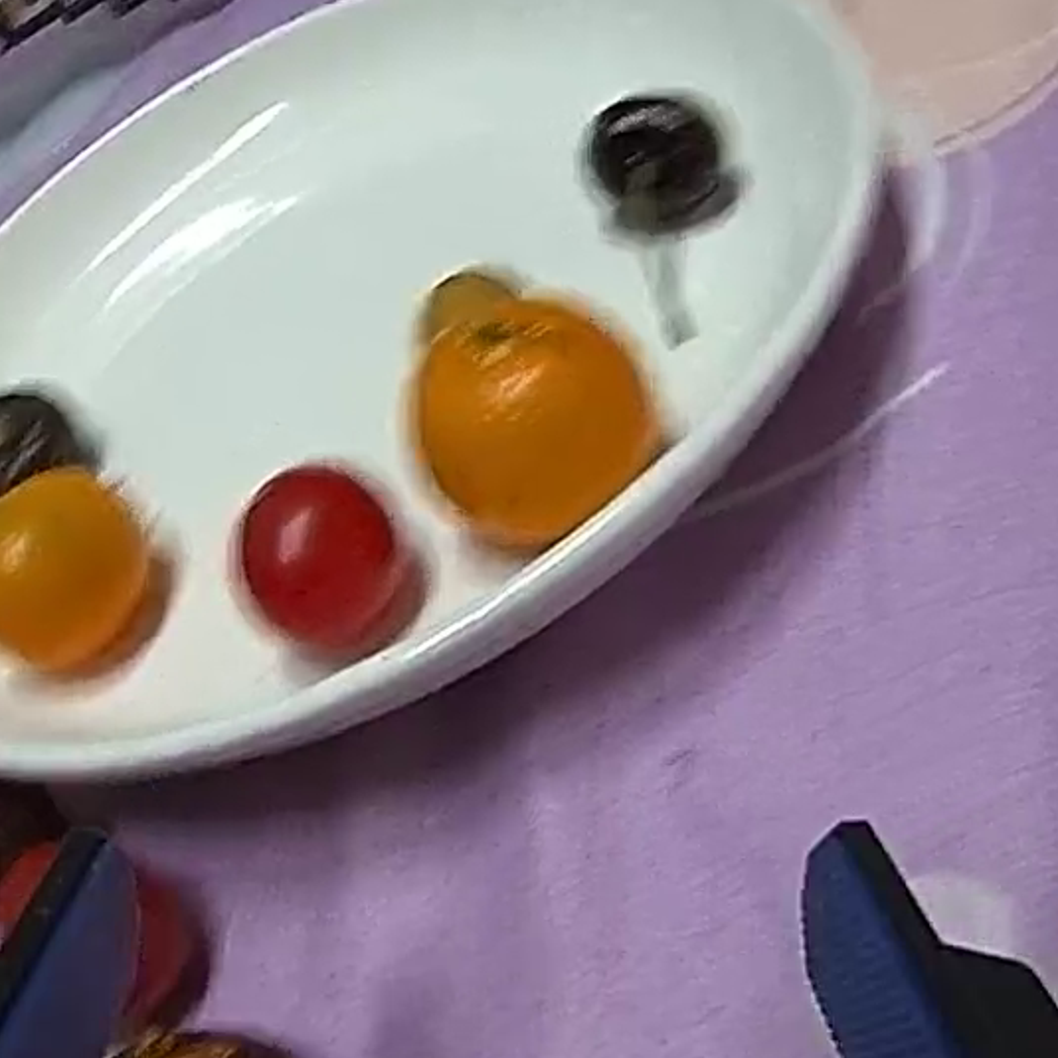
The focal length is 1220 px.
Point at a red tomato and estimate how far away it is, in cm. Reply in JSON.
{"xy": [323, 560], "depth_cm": 19.2}
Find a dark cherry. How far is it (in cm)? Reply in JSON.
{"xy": [16, 436], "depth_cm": 26.5}
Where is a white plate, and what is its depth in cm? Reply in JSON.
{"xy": [214, 283], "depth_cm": 31.7}
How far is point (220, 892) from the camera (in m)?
0.196
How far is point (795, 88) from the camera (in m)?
0.235
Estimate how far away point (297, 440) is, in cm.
25.7
